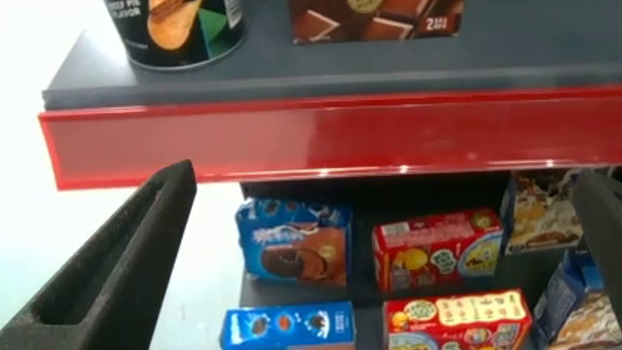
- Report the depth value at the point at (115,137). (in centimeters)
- 25.0 centimeters.
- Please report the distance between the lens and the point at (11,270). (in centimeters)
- 136.0 centimeters.
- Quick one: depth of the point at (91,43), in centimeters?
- 27.8 centimeters.
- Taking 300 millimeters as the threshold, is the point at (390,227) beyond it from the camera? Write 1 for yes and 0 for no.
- 1
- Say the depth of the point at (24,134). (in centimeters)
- 173.1 centimeters.
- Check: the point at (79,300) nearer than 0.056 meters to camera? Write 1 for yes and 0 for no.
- 0
